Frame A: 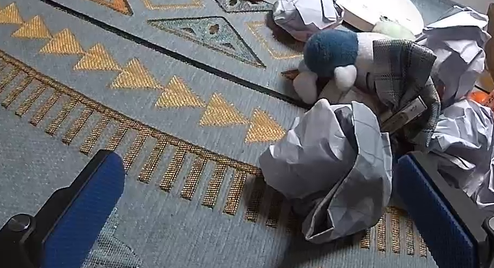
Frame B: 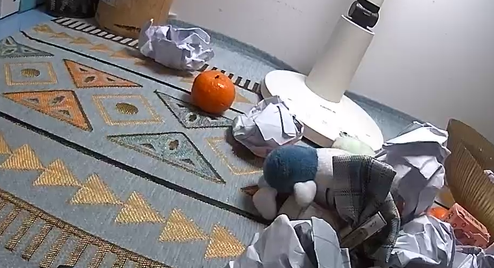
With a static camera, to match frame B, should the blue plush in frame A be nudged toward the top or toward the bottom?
Toward the bottom

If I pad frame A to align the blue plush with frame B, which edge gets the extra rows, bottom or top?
Top

